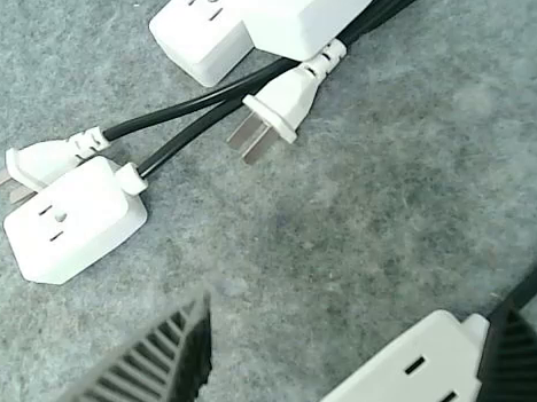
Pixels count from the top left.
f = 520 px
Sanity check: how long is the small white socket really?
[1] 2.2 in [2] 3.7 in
[1]
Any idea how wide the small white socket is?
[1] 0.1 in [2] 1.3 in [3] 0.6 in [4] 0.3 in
[2]
